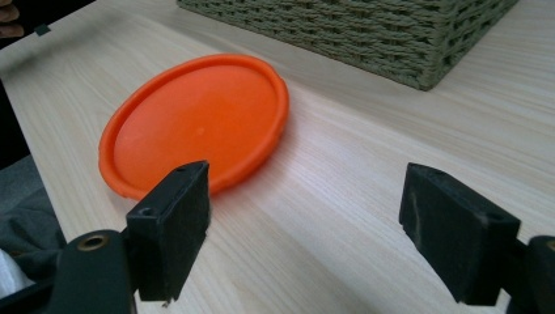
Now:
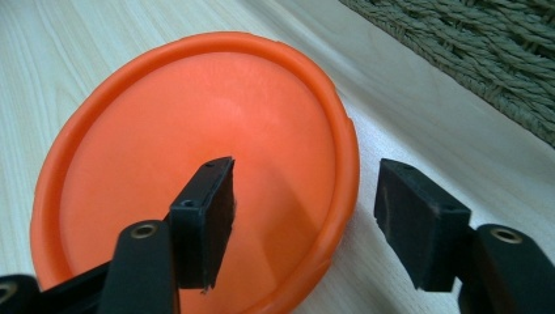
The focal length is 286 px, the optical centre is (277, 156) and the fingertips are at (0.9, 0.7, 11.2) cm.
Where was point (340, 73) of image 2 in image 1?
[281, 71]
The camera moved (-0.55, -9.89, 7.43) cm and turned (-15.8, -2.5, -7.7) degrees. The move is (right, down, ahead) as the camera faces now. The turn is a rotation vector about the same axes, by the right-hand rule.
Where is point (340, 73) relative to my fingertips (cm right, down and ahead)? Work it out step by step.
Same point in image 1: (281, 71)
Lens distortion: small
With the camera's turn undone = (281, 71) rotated by (15.8, 2.5, 7.7) degrees = (314, -23)
Shift in y = -23 - 73 = -96 px
Pixels from centre = -23 - 156 = -179 px
Depth = (focal length * move down - pixels from centre * move ahead) / shift = (286 * (-9.89) - (-179) * 7.43) / (-96) = (-2828.54 - (-1329.97)) / (-96) = -1498.57 / (-96) = 15.6 cm
Right of the camera = (x - centre x) * depth / focal length = (340 - 277) * 15.6 / 286 = 3.4 cm
Down from the camera = (y - centre y) * depth / focal length = (73 - 156) * 15.6 / 286 = -4.5 cm
From the fingertips = (right, down, depth) - fingertips = (3.4, -4.5, 15.6) - (0.9, 0.7, 11.2) = (2.5, -5.2, 4.4) cm
Would the fingertips close on that exact spot? no
